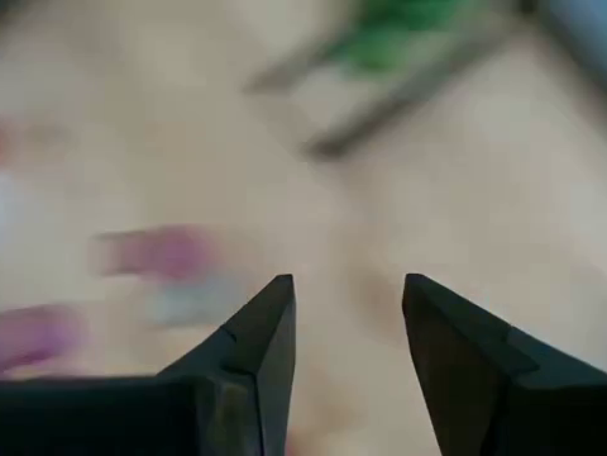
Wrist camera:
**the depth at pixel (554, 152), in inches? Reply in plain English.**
Pixel (554, 152) has a depth from the camera of 14.6 in.

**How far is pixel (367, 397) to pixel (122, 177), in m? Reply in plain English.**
The distance from pixel (367, 397) to pixel (122, 177) is 0.364 m.

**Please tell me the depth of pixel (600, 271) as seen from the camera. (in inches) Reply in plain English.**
Pixel (600, 271) is at a depth of 13.9 in.

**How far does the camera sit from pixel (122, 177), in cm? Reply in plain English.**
The z-distance from the camera to pixel (122, 177) is 48.2 cm.

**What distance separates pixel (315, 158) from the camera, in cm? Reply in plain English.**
In this image, the depth of pixel (315, 158) is roughly 42.6 cm.

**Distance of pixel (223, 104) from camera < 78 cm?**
yep

